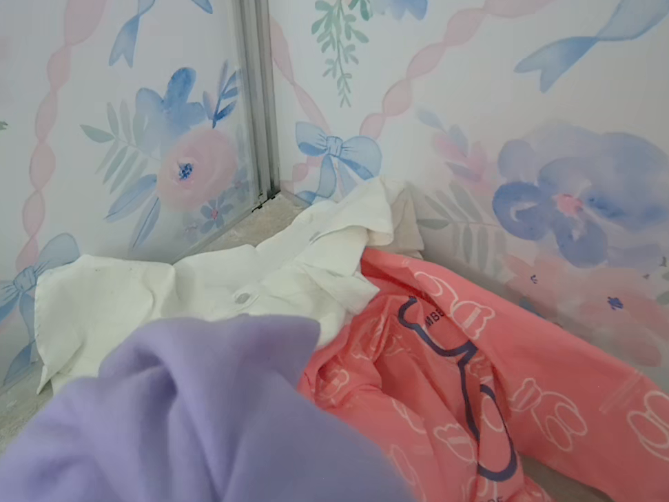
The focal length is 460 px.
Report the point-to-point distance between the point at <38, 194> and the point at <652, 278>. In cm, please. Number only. 60.1
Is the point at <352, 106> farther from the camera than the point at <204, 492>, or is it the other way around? point at <352, 106>
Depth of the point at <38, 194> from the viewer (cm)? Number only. 45.4
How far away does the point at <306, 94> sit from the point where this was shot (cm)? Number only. 61.9
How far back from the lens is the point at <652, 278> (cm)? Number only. 49.0
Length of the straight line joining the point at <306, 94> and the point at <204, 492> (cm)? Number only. 59.0
